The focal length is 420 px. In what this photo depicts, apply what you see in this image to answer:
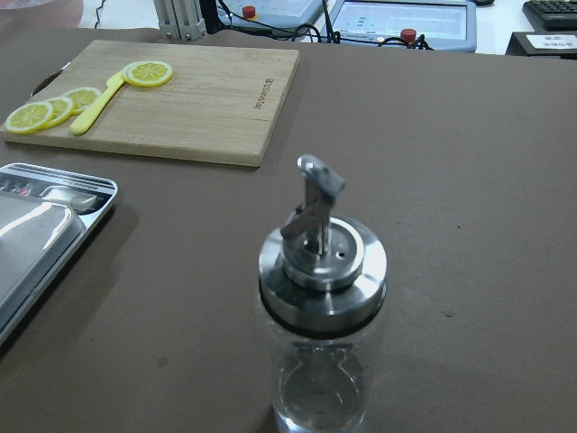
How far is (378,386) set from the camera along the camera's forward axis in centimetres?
29.1

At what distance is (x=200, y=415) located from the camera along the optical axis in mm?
284

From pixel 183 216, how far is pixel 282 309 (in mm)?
277

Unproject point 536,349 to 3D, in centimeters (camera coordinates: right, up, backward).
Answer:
(18.0, -9.8, -30.3)

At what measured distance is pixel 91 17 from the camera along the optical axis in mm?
1024

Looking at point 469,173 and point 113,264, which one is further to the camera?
point 469,173

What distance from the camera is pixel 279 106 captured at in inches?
20.05

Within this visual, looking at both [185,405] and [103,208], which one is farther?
[103,208]

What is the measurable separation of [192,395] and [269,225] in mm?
164

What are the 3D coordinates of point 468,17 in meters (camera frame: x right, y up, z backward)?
(0.360, 0.398, -0.837)

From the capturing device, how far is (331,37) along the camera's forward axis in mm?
726

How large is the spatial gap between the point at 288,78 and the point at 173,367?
384 mm

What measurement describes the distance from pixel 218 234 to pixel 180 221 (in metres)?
0.04

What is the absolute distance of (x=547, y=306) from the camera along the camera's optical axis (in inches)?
12.82

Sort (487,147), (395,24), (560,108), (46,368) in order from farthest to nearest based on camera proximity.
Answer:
(395,24), (560,108), (487,147), (46,368)

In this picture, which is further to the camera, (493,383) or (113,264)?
(113,264)

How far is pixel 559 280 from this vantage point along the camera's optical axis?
1.118 ft

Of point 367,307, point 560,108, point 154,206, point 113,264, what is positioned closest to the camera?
point 367,307

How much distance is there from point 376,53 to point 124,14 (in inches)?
28.55

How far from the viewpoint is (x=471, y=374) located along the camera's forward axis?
29.3 cm

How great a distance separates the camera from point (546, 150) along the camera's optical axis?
450 millimetres

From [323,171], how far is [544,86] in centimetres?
53.0

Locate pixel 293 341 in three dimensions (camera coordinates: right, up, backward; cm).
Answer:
(0.2, -4.9, -16.3)
